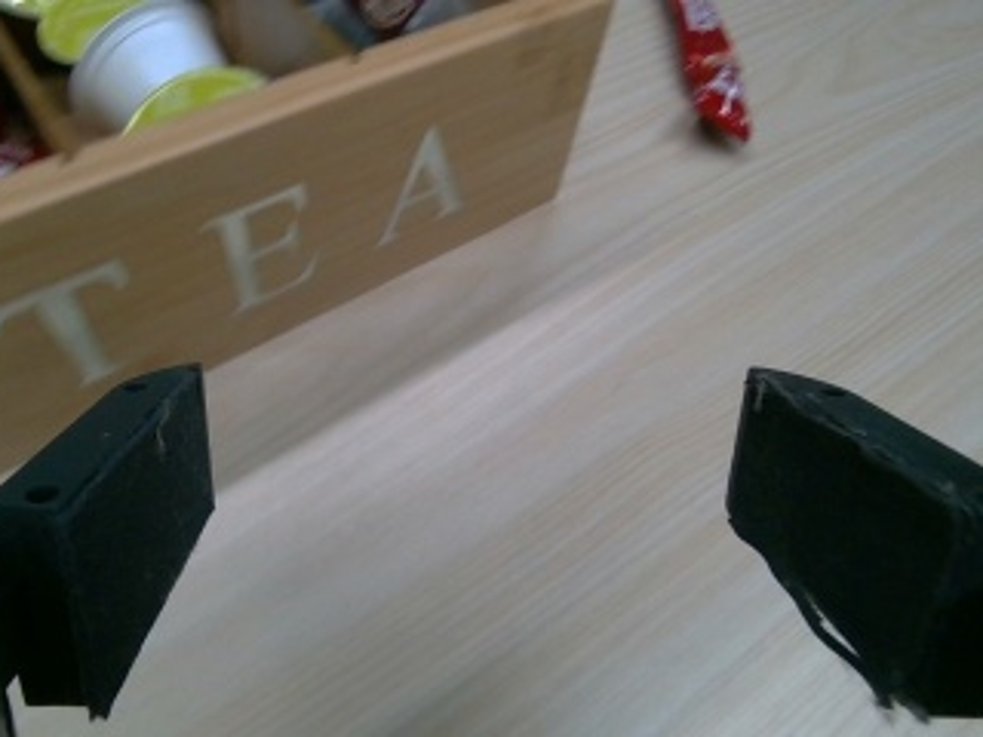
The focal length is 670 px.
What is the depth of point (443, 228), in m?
0.217
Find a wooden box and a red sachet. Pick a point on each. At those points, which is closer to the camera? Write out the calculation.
Wooden box: at (124, 262), depth ≈ 15.0 cm
Red sachet: at (711, 69), depth ≈ 27.5 cm
Depths: 15.0 < 27.5
Closer to the camera: wooden box
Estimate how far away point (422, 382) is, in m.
0.200
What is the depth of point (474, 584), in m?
0.167
